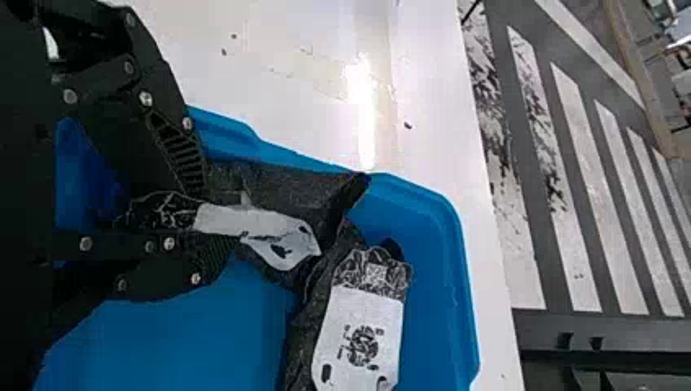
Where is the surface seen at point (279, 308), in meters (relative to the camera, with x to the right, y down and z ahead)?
(-0.047, 0.076, 0.235)

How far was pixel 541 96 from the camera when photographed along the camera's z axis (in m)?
2.828

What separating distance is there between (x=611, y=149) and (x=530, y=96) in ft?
5.242

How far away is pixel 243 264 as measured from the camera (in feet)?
0.750

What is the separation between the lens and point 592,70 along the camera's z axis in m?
4.113

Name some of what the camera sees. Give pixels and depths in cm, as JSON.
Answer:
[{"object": "black packet", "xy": [282, 193], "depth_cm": 19.8}]

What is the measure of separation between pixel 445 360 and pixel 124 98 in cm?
22.8

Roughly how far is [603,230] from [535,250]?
1.168m

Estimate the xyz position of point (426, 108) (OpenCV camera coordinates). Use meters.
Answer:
(0.089, -0.101, 0.418)

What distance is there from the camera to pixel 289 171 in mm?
197

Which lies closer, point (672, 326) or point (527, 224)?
point (527, 224)

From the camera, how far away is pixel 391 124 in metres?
0.374

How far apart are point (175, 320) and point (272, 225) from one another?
76 millimetres

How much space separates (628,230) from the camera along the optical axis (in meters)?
3.076

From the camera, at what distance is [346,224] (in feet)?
0.796

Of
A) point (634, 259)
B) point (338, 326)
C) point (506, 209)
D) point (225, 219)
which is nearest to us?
point (225, 219)

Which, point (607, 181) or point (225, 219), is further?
point (607, 181)

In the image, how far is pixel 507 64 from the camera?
2623 mm
